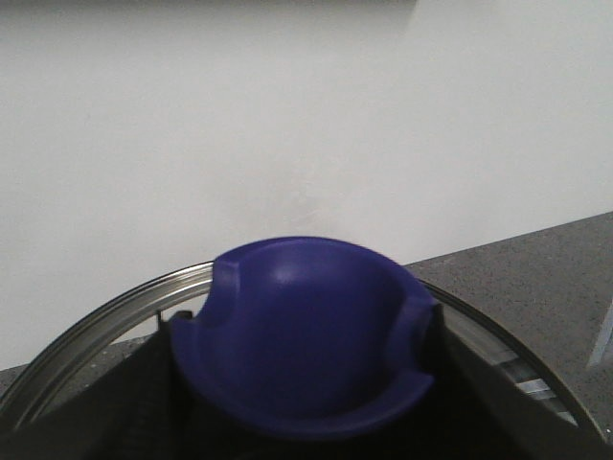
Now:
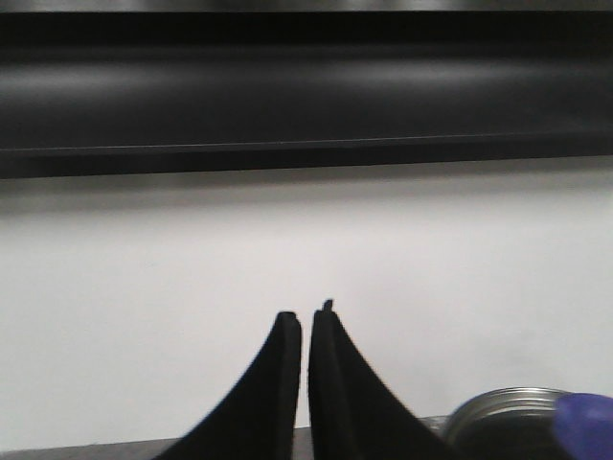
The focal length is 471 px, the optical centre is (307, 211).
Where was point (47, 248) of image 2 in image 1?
out of view
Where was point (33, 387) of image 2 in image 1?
out of view
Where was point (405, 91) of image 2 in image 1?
out of view
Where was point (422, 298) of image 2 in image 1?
[173, 168]
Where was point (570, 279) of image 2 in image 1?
[364, 129]
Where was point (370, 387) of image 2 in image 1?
on the gripper
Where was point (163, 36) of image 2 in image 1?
out of view
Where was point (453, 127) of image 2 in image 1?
out of view
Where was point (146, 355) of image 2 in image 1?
out of view
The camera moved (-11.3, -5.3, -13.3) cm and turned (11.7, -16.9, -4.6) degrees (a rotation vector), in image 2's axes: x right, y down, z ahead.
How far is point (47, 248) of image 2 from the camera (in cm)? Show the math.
In image 1: out of view, so can't triangulate
Estimated depth ≈ 43.5 cm
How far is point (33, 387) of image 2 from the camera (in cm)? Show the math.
In image 1: out of view, so can't triangulate
Estimated depth ≈ 47.7 cm
